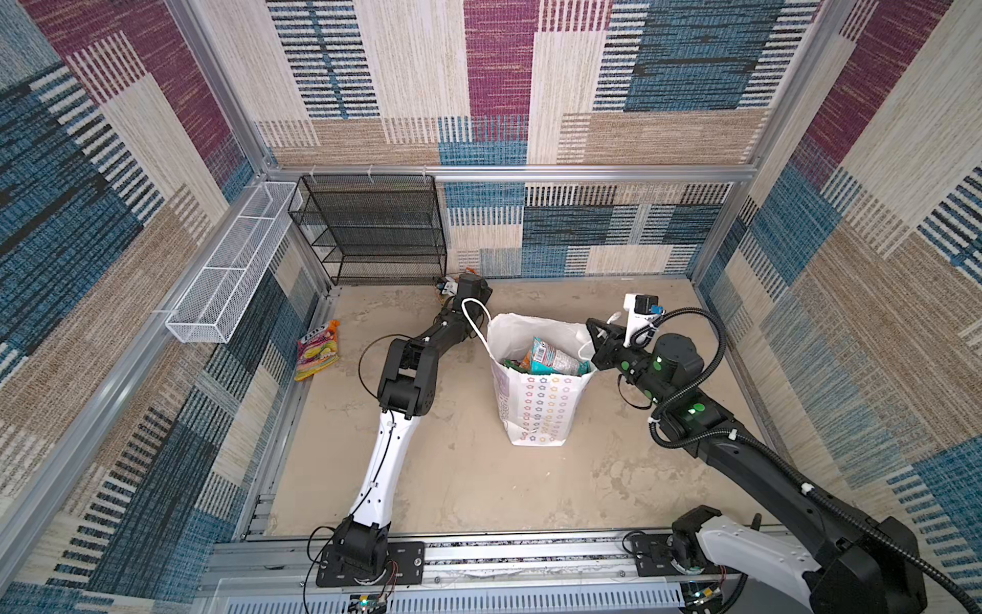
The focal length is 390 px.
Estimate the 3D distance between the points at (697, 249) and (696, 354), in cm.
78.6
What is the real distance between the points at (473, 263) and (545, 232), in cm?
24.3
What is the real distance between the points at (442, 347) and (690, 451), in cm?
47.8
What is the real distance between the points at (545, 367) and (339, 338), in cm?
61.6
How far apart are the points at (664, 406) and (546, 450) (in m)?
0.38
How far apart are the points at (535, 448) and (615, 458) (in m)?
0.18
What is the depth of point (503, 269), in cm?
125.7
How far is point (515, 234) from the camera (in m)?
1.16
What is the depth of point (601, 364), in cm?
68.2
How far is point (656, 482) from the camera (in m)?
0.85
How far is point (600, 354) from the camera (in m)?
0.70
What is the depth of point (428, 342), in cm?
74.9
